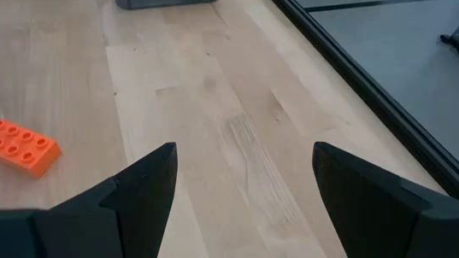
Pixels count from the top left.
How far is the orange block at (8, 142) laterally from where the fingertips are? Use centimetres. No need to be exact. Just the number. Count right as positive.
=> -20
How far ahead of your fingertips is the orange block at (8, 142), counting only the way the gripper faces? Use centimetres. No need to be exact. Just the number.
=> 12
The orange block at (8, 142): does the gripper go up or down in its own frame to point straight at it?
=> down
